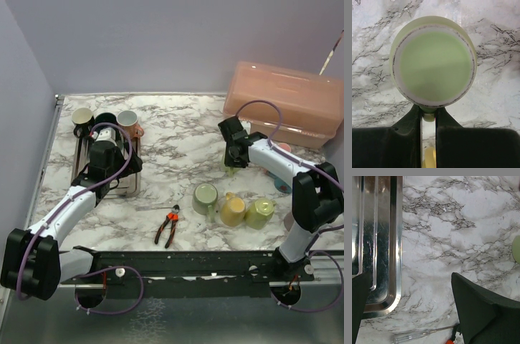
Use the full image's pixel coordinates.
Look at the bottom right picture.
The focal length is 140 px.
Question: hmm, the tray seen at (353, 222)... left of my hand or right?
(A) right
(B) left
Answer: (B)

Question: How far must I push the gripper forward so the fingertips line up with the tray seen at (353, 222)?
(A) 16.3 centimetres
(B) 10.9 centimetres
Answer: (B)

